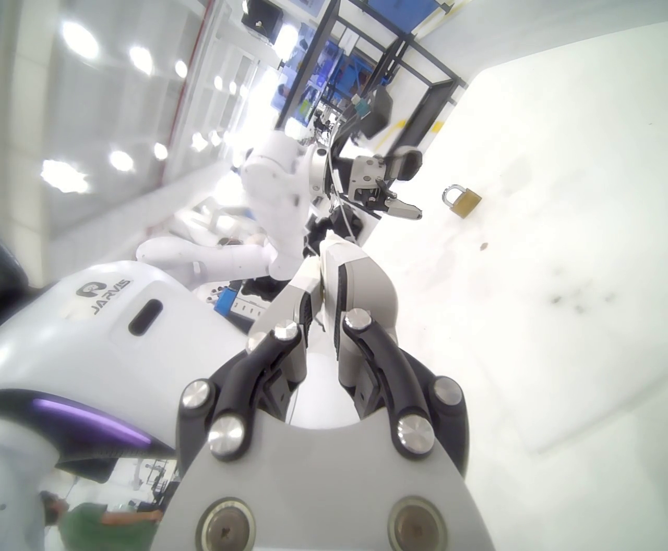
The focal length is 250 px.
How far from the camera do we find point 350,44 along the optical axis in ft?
12.13

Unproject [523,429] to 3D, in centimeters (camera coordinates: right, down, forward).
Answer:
(19.1, 16.2, 23.0)

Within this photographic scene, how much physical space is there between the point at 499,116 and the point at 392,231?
13.38 inches

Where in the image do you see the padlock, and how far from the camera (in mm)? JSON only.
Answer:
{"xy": [462, 199], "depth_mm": 426}

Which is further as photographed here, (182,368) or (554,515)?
(182,368)

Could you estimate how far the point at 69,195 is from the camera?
10.893 feet

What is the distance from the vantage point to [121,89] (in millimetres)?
3277

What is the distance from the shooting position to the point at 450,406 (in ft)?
0.22

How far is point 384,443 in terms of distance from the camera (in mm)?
58

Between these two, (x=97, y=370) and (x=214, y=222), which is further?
(x=214, y=222)

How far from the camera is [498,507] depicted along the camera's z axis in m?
0.22

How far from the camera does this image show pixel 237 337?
1.564ft

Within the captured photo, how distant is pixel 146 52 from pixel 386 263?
192.05 inches

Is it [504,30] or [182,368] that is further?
[504,30]

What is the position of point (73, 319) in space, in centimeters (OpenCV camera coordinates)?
(-31.3, 6.7, 28.9)

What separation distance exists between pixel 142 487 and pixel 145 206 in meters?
4.56

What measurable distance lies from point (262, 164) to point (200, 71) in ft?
17.99

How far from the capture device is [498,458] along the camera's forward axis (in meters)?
0.24
